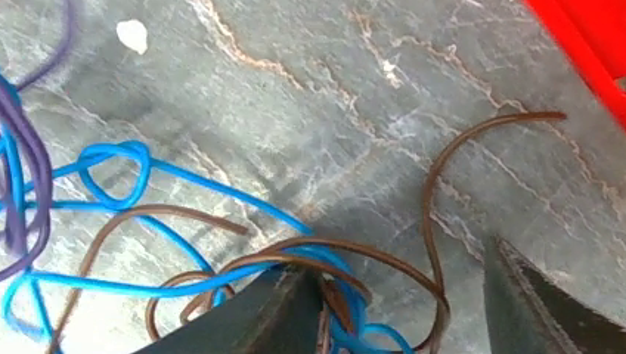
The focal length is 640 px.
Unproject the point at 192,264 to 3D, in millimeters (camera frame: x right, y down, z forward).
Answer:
(-29, 22, 162)

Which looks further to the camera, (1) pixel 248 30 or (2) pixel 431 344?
(2) pixel 431 344

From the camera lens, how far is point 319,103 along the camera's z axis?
0.142m

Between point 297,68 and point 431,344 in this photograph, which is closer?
point 297,68

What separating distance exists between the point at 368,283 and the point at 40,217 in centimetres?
7.8

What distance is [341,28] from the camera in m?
0.135

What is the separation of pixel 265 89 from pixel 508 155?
0.056 meters

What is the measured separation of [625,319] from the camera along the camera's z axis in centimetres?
14.9

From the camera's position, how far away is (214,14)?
0.138 metres

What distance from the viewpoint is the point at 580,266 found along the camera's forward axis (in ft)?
0.479

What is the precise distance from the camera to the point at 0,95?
14.7cm

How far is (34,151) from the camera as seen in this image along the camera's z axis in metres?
0.152

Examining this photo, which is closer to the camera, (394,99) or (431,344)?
(394,99)

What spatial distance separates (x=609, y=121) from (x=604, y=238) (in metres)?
0.029

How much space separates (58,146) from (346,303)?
0.248 feet

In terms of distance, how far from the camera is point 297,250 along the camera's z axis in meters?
0.139

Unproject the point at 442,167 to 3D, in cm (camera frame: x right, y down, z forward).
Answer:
(3.0, -0.2, 14.3)
